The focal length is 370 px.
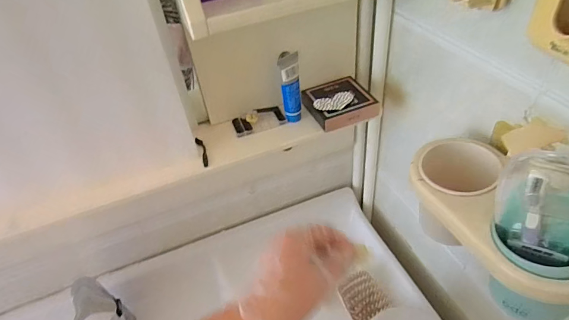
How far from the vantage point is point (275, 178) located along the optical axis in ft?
2.250

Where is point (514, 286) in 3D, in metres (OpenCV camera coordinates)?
(0.194, 0.106, 0.312)

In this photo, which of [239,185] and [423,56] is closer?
[423,56]

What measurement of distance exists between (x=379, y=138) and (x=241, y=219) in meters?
0.310

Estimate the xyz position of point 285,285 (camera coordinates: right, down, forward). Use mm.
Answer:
(1, 109, 324)

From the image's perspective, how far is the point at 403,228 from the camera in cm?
69.6

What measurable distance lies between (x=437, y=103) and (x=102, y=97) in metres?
0.419

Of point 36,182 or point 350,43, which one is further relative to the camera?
point 350,43

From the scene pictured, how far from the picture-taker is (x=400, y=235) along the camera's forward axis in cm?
70.7

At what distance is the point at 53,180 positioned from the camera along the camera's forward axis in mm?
443

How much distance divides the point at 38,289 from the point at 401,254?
2.120 ft

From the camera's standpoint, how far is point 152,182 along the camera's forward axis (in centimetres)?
47.9

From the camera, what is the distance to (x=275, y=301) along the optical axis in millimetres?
318

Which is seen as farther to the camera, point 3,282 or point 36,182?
point 3,282

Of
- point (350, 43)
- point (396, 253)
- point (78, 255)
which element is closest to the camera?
point (350, 43)

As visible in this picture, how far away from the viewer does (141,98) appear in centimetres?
44.6

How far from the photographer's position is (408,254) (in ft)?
2.227

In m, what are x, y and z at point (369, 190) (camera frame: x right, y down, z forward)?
(0.173, 0.063, 0.756)

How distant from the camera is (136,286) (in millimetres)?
693

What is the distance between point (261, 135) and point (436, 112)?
0.240m

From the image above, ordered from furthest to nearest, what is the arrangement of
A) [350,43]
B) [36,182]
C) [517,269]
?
[350,43] → [36,182] → [517,269]

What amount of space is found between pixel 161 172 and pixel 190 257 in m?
0.306

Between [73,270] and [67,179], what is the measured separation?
10.64 inches
